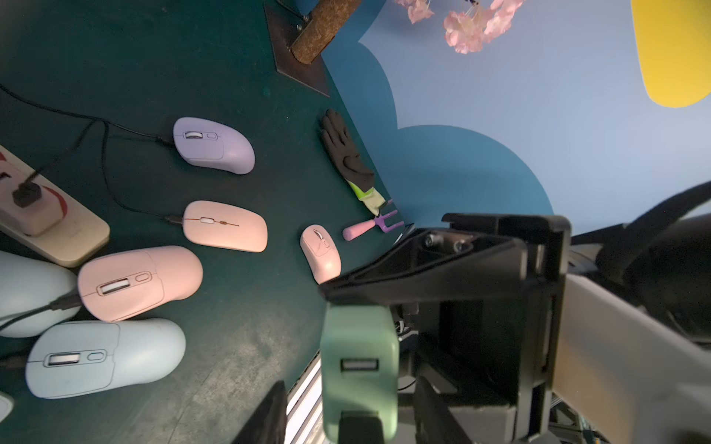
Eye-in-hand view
Operator: If pixel rows were numbered from the bottom of the photo upward, which of the flat pink mouse at (x=227, y=226) or the mint-green charger block at (x=359, y=346) would sit on a higher-numbered row?
a: the flat pink mouse
b: the mint-green charger block
Robot: a
Operator: Tracing a straight line with your finger from the flat pink mouse at (x=227, y=226) toward the mint-green charger block at (x=359, y=346), do you move right or left?
a: left
b: right
Robot: b
Operator: If the robot clears objects from left to right in the image, which does it pick first, the mint-green charger block at (x=359, y=346) or the lilac mouse at (x=215, y=146)?
a: the mint-green charger block
b: the lilac mouse
Robot: b
Operator: Left or right: which direction should I push the lilac mouse at (x=215, y=146) to close its gap with the photo's centre line?
a: left
b: right
Robot: b
Operator: To touch the lilac mouse at (x=215, y=146), would the camera have to travel farther than the mint-green charger block at (x=359, y=346) is from it?
a: no
b: yes
Robot: b
